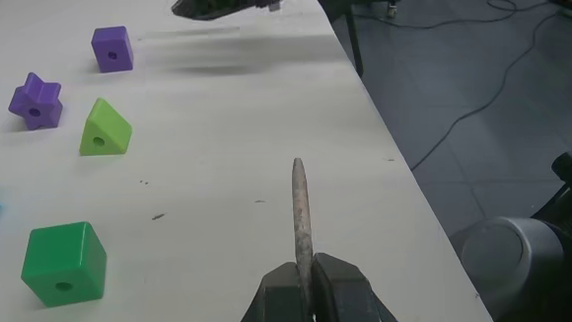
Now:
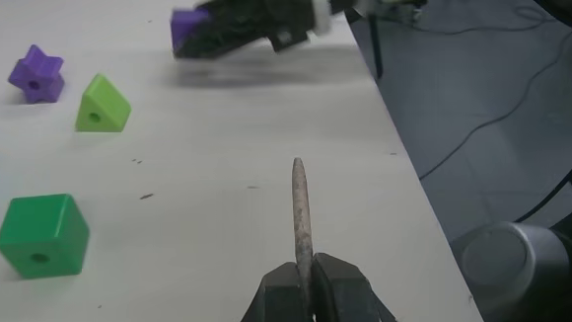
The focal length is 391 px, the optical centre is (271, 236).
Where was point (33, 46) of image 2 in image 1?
[31, 74]
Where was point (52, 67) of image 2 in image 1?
[51, 94]
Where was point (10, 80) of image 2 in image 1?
[10, 109]
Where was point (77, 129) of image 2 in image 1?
[82, 154]
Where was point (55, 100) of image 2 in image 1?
[56, 125]
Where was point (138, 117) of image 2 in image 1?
[140, 137]
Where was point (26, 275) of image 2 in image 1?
[50, 303]
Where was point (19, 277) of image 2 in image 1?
[43, 305]
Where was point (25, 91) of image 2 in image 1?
[26, 118]
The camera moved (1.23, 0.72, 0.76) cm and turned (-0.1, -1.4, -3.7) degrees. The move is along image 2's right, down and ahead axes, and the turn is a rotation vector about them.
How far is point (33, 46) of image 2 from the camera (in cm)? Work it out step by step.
Match in image 1: (31, 74)
Lens distortion: small
With the camera's turn undone = (31, 74) rotated by (0.1, 1.4, 3.7) degrees = (55, 61)
Parallax in x = 55 - 33 = 22 px
Pixels from centre = 55 - 271 = -216 px
Depth = (focal length · move right - pixels from centre · move ahead) / parallax = (391 · 1.23 - (-216) · 0.76) / 22 = (480.93 - (-164.16)) / 22 = 645.09 / 22 = 29.3 cm
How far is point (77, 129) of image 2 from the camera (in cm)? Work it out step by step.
Match in image 1: (82, 154)
Lens distortion: small
With the camera's turn undone = (82, 154) rotated by (0.1, 1.4, 3.7) degrees = (99, 143)
Parallax in x = 99 - 77 = 22 px
Pixels from centre = 99 - 271 = -172 px
Depth = (focal length · move right - pixels from centre · move ahead) / parallax = (391 · 1.23 - (-172) · 0.76) / 22 = (480.93 - (-130.72)) / 22 = 611.65 / 22 = 27.8 cm
